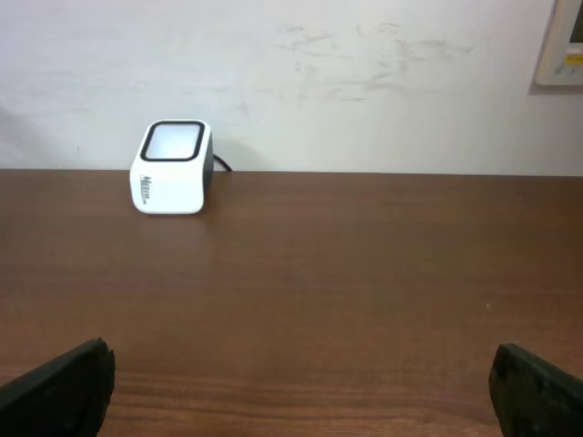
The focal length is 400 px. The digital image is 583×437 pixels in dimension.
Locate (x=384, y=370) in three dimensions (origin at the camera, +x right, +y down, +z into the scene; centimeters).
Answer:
(7.0, 11.5, 29.4)

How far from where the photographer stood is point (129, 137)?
610mm

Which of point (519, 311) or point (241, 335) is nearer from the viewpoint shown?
point (241, 335)

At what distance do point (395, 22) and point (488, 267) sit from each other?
335 mm

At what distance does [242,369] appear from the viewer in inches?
11.68

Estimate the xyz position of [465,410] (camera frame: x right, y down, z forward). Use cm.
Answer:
(11.9, 13.1, 26.5)

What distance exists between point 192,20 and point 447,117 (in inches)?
15.04

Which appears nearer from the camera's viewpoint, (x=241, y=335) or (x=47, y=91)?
(x=241, y=335)

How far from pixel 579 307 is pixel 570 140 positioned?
0.342 meters

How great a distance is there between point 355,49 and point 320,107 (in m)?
0.092

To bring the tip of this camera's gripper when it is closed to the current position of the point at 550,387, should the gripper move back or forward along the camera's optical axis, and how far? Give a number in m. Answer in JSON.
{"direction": "back", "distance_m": 0.023}

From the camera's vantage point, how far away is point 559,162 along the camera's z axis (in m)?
0.601

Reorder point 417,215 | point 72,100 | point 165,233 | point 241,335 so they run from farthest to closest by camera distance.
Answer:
point 72,100, point 417,215, point 165,233, point 241,335

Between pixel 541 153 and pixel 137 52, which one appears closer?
pixel 137 52

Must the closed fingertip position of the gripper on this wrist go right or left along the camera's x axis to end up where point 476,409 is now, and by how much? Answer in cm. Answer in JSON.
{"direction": "right", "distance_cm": 12.5}

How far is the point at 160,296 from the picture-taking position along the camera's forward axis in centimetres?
37.0

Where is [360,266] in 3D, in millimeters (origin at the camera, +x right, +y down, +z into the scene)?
(72, 50, 411)

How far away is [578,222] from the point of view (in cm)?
48.7

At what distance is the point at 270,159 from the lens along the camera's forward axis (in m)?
0.620

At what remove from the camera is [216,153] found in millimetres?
617

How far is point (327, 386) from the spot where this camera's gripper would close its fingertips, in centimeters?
20.9

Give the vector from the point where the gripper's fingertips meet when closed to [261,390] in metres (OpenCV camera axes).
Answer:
(-0.023, 0.088, 0.186)

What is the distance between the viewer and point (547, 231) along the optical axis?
0.469 m

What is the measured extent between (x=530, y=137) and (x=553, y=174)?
8.1 centimetres

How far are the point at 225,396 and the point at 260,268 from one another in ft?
0.493

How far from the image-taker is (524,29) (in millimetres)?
509

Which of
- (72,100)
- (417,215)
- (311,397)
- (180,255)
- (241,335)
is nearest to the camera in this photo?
(311,397)
